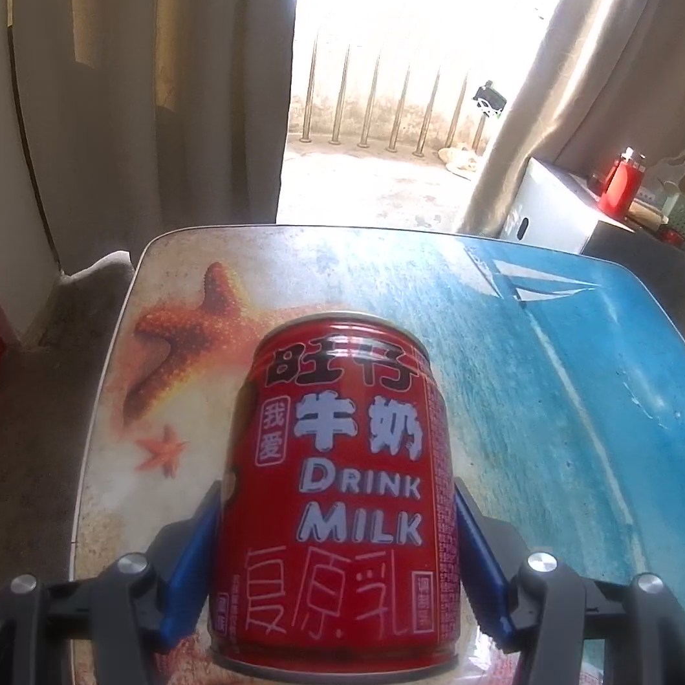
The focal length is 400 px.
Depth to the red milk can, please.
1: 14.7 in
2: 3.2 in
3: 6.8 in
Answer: 2
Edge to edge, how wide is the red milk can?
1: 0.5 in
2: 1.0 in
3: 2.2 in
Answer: 3
